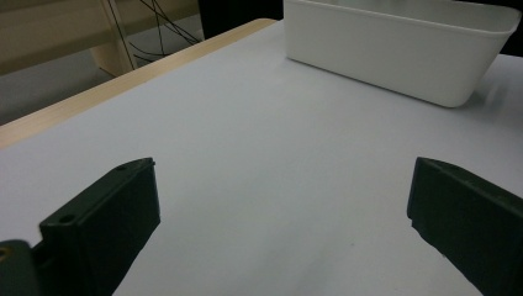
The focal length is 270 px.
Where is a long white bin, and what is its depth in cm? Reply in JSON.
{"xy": [416, 46], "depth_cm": 30.4}
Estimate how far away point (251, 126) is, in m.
0.317
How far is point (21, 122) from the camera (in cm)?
35.6
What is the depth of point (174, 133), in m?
0.308
